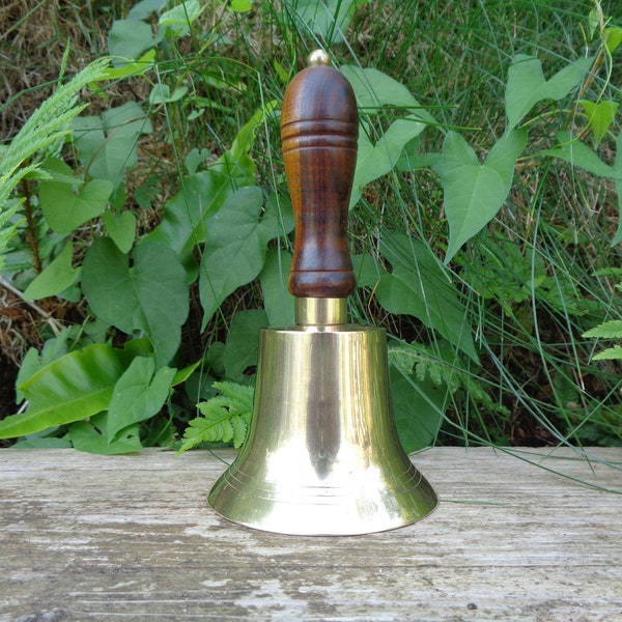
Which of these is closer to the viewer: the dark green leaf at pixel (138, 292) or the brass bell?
brass bell
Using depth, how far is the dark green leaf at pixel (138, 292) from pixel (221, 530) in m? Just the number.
0.226
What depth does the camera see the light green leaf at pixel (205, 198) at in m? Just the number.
0.712
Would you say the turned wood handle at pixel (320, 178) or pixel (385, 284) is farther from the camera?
pixel (385, 284)
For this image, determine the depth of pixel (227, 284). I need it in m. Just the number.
0.653
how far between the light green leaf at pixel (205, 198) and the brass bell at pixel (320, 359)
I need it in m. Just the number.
0.242
